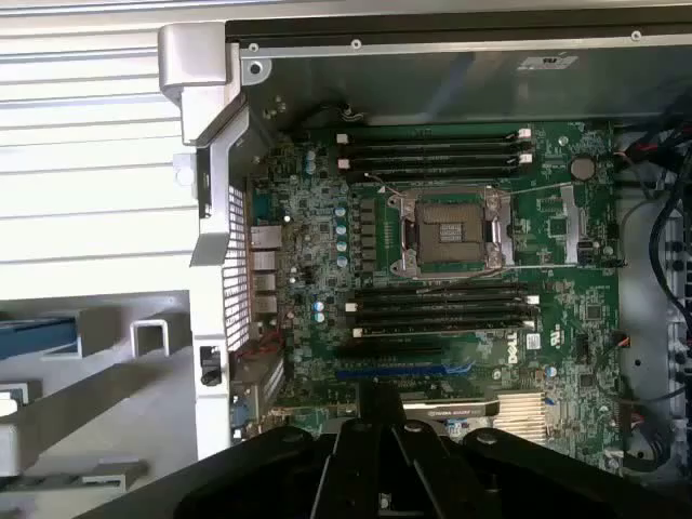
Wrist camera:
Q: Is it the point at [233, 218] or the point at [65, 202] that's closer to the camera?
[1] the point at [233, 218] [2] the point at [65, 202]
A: [1] the point at [233, 218]
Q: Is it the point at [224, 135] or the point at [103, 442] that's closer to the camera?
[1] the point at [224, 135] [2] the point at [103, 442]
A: [1] the point at [224, 135]
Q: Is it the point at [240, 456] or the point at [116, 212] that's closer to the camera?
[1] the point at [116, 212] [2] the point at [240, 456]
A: [2] the point at [240, 456]
